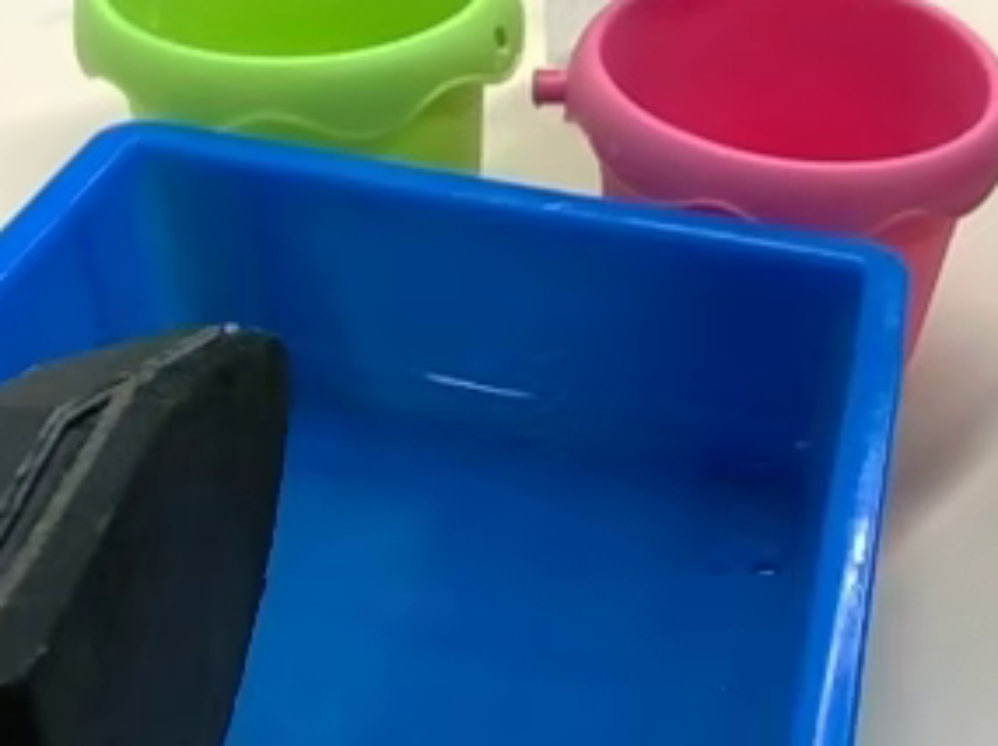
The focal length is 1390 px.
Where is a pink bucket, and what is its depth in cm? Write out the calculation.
Pixel: (814, 99)
Endpoints: (603, 15), (974, 205)
Apparent span = sqrt((974 - 603)^2 + (205 - 15)^2) = 417 px
True span ≈ 11.1 cm
Distance = focal length * true span / apparent span = 1390 * 11.1 / 417 = 37.0 cm
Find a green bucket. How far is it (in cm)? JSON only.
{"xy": [309, 19], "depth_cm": 42.8}
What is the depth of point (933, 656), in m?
0.32
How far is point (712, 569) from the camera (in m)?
0.33
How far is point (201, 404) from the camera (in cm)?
8.1
